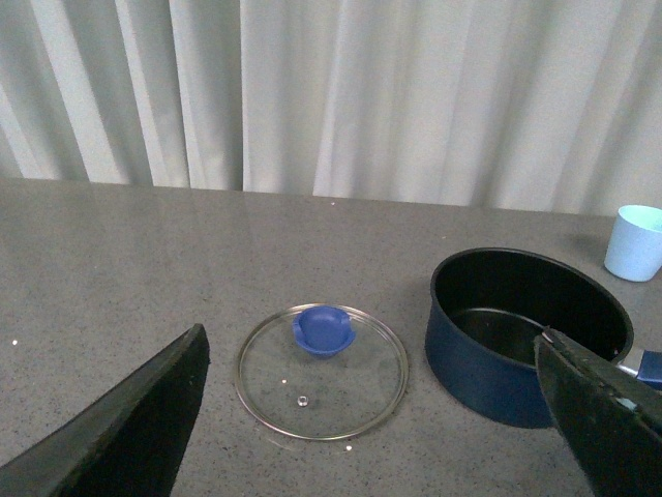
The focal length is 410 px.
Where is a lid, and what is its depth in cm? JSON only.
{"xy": [311, 396], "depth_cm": 37.9}
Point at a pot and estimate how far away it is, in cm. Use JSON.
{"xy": [498, 297], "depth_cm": 46.9}
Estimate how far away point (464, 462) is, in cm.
32.9
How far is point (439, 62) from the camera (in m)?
0.603
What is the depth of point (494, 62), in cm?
59.8
